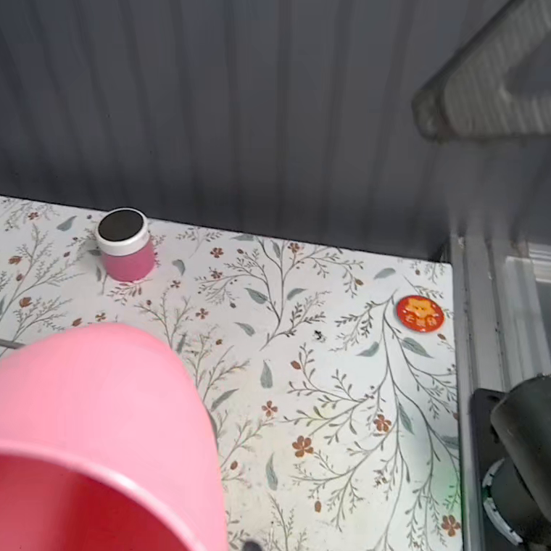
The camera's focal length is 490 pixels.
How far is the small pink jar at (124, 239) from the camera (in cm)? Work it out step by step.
True size: about 8.0 cm
Edge pixels: (116, 210), (135, 280)
Size in pixels = sqrt((135 - 116)^2 + (280 - 210)^2) = 73 px
Distance from the camera = focal length * true size / size in pixels = 490 * 8.0 / 73 = 53.7 cm
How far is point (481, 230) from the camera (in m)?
0.59
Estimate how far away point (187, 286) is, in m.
0.57
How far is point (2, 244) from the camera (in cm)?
63.5
